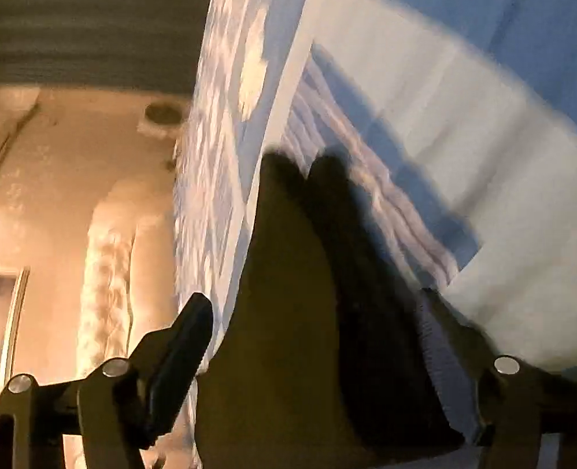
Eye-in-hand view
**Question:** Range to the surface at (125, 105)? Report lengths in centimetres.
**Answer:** The camera is 302.6 centimetres from the surface at (125, 105).

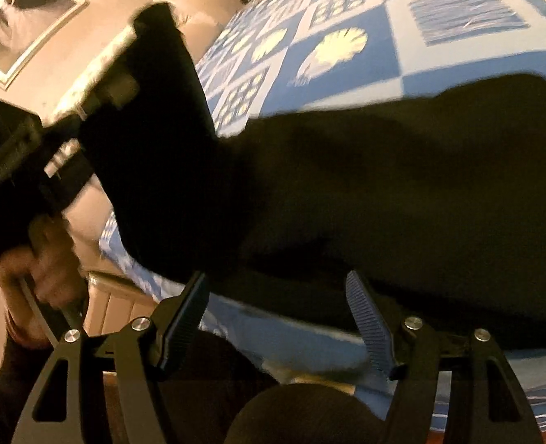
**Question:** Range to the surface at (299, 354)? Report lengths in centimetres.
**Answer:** The camera is 17.3 centimetres from the surface at (299, 354).

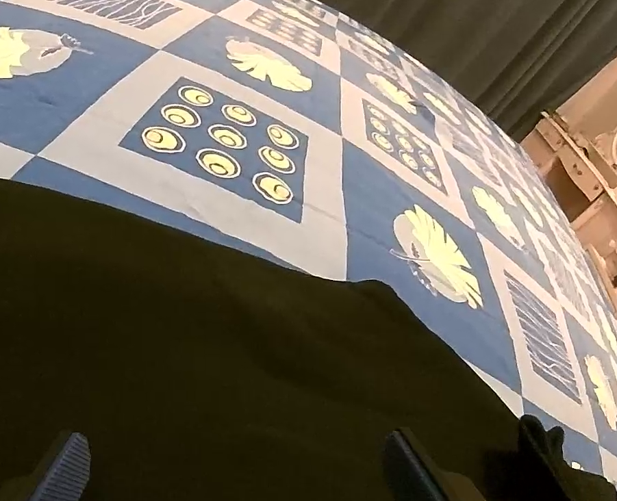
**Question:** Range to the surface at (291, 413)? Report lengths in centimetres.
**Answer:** The camera is 17.9 centimetres from the surface at (291, 413).

